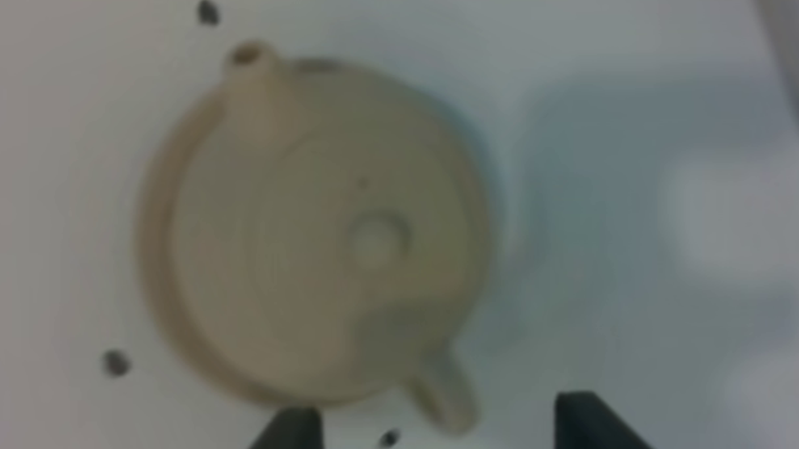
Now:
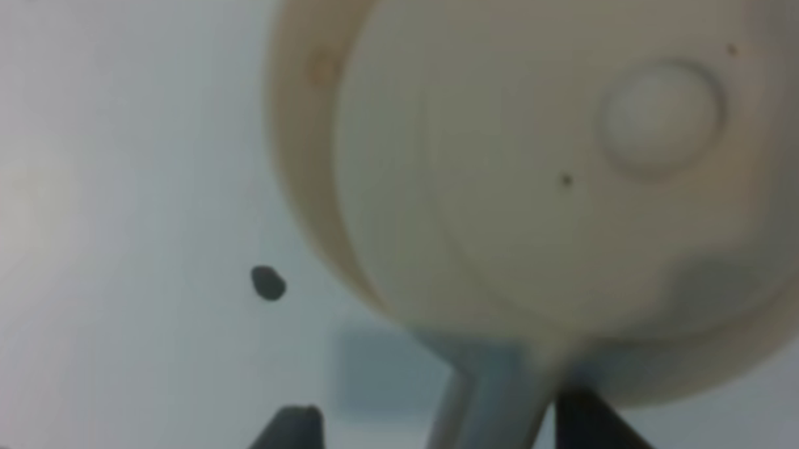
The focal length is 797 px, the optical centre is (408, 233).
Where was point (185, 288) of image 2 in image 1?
[43, 352]
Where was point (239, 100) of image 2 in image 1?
[97, 213]
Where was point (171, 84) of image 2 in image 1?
[45, 201]
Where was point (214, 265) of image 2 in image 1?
[68, 335]
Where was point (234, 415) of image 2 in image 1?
out of view
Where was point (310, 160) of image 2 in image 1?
[149, 258]
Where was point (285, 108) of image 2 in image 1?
[132, 220]
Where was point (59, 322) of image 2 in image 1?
out of view
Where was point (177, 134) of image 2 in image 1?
[47, 237]
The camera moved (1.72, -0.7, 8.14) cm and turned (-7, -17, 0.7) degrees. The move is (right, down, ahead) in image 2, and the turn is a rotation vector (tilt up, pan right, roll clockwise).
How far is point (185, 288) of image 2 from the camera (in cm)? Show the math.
Match in image 1: (43, 352)
Lens distortion: small
Corrected for the turn = (43, 352) rotated by (7, 17, -0.7) degrees = (305, 250)
Disparity in x = 305 - 185 = 120 px
Pixels from centre = 305 - 408 = -103 px
Depth = (focal length * move right - pixels from centre * move ahead) / disparity = (797 * 1.72 - (-103) * 8.14) / 120 = (1370.84 - (-838.42)) / 120 = 2209.26 / 120 = 18.4 cm
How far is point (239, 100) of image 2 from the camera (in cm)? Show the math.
Match in image 1: (97, 213)
Lens distortion: small
Corrected for the turn = (97, 213) rotated by (7, 17, -0.7) degrees = (346, 121)
Disparity in x = 346 - 239 = 107 px
Pixels from centre = 346 - 408 = -62 px
Depth = (focal length * move right - pixels from centre * move ahead) / disparity = (797 * 1.72 - (-62) * 8.14) / 107 = (1370.84 - (-504.68)) / 107 = 1875.52 / 107 = 17.5 cm
